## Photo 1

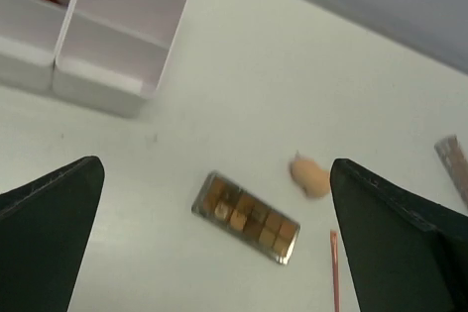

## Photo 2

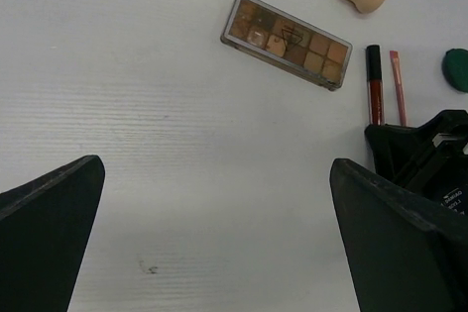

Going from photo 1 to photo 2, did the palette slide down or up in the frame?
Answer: up
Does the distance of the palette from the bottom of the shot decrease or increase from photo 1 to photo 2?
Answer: increase
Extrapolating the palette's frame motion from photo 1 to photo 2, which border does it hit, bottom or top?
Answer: top
